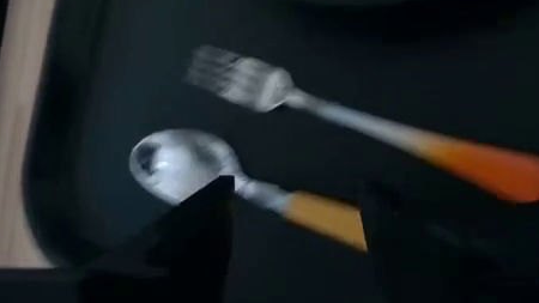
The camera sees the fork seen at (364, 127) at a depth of 178 mm.
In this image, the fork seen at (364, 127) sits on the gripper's right.
